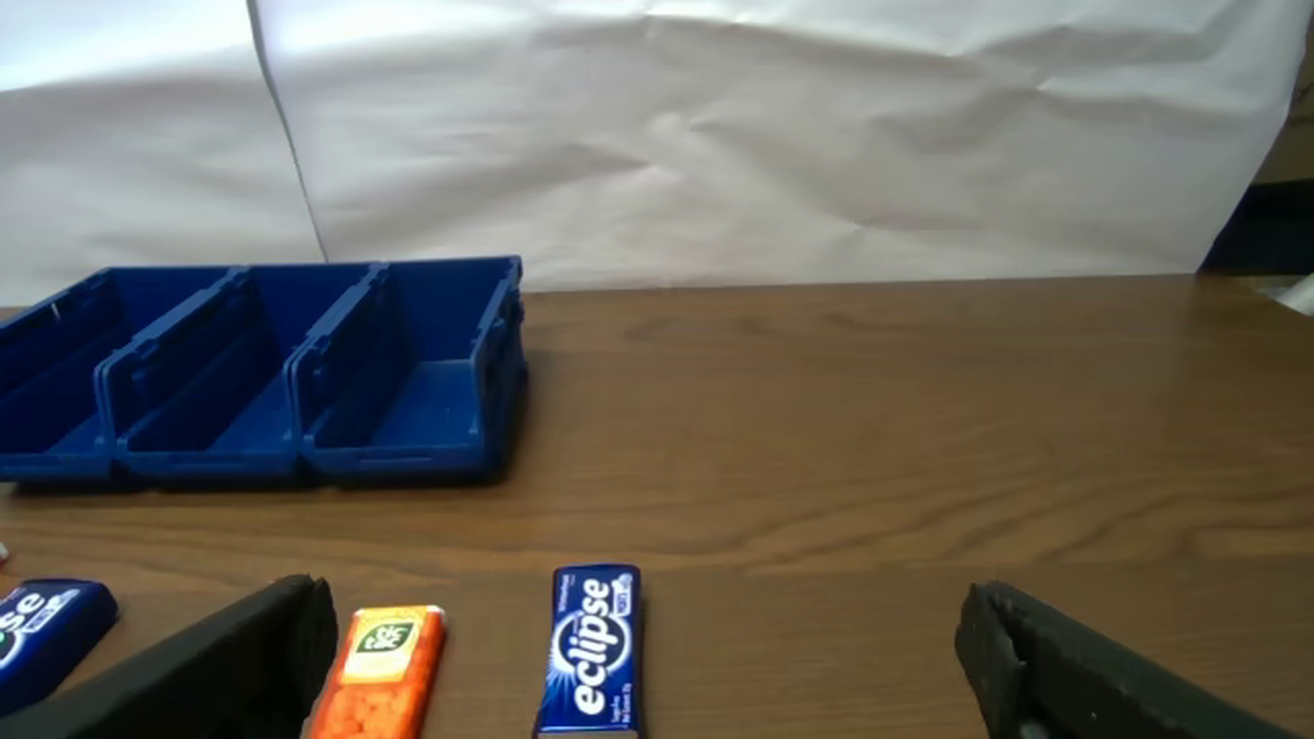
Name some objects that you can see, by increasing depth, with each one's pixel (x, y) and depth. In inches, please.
1. blue eclipse mint tin: [592, 686], 9.7 in
2. orange tic tac box: [378, 686], 10.0 in
3. blue plastic bin: [202, 391], 16.1 in
4. blue plastic bin: [50, 352], 16.2 in
5. blue plastic bin: [419, 368], 19.3 in

